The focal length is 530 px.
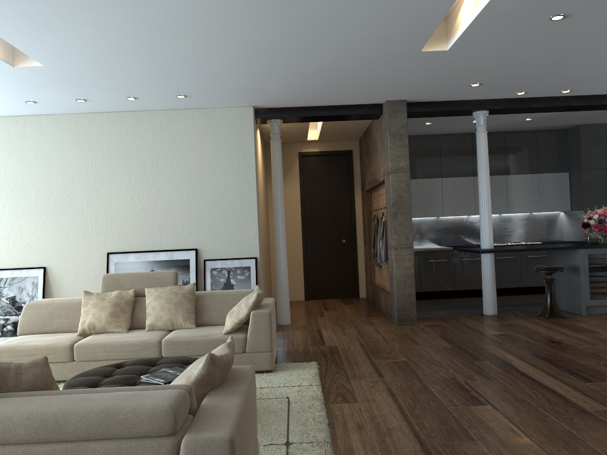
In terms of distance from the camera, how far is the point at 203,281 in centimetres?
695

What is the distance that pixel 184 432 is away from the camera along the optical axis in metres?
1.89

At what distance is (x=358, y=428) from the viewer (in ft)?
11.1

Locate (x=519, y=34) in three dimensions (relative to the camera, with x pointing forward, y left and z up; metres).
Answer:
(4.79, -1.97, 1.76)

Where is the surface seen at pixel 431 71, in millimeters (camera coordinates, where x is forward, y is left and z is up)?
(5820, -1421, 1723)

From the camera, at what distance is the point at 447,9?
4.17 metres

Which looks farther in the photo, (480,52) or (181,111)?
(181,111)

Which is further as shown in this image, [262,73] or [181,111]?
[181,111]

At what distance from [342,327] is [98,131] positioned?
415 cm

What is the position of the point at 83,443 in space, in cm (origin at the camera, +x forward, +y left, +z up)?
(181, 76, -74)

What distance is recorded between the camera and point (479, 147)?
7.49 meters

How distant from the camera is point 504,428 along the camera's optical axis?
328 cm

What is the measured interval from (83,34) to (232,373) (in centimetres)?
324

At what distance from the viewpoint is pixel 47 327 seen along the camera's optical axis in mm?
5240

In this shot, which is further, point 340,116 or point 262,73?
point 340,116

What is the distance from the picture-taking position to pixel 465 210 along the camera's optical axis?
9.73 metres

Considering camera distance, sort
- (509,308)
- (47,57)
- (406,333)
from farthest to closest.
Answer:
(509,308)
(406,333)
(47,57)

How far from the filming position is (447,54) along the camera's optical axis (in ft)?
17.2

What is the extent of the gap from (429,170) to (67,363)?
7.07m

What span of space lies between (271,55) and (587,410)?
3.95 m

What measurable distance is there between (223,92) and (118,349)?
3.20 m

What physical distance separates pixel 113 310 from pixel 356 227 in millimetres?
5627

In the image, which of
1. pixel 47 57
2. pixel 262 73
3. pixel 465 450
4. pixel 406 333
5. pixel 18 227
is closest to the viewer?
pixel 465 450
